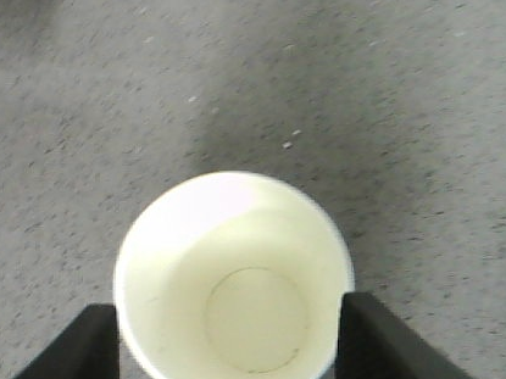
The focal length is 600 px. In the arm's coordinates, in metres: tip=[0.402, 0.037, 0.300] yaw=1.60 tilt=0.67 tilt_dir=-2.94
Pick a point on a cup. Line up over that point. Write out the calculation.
Cup: at (234, 267)
Going straight down, the gripper lands at: (269, 349)
Offset right in the image ≈ -0.019 m
Offset up in the image ≈ 0.045 m
Image right, in the arm's axes = (cos(yaw), sin(yaw)) = (cos(1.60), sin(1.60)) = (-0.029, 1.000)
Image up, in the arm's axes = (-sin(yaw), cos(yaw)) = (-1.000, -0.029)
Move = offset right × image right + offset up × image up = -0.019 × (-0.029, 1.000) + 0.045 × (-1.000, -0.029) = (-0.044, -0.020) m
Target = tip + move = (0.402, 0.037) + (-0.044, -0.020) = (0.358, 0.017) m
Distance to move = √((-0.044)² + (-0.020)²) = 0.048 m
Lined up before moving (within 0.02 m)? 0.048 ≥ 0.02, so no
